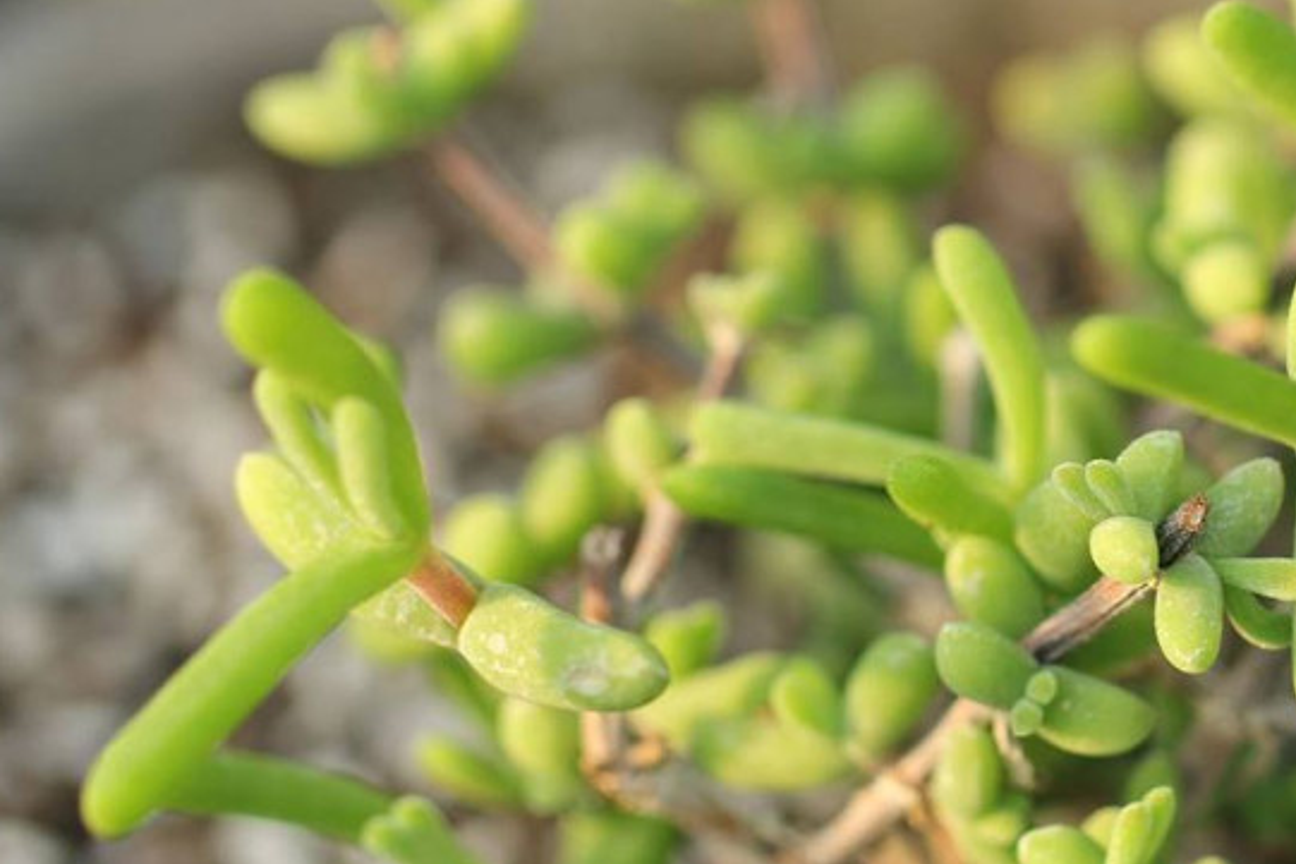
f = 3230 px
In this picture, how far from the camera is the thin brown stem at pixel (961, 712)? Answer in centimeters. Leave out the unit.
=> 17.0
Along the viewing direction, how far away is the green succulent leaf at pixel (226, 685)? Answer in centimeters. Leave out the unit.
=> 15.2
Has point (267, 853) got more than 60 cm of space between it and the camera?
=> No
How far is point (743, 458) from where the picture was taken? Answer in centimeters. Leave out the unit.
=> 17.1
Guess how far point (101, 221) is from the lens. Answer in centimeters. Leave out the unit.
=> 29.9
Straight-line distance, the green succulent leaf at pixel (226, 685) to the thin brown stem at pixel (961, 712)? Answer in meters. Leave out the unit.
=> 0.039
